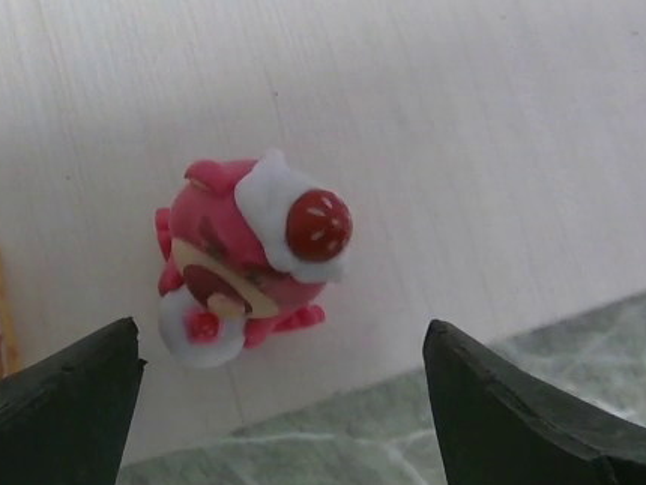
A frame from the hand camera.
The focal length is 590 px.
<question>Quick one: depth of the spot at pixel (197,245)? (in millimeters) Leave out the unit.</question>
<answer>123</answer>
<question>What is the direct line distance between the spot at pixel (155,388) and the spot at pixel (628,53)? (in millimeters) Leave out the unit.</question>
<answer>191</answer>
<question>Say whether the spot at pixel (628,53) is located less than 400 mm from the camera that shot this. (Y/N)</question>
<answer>Y</answer>
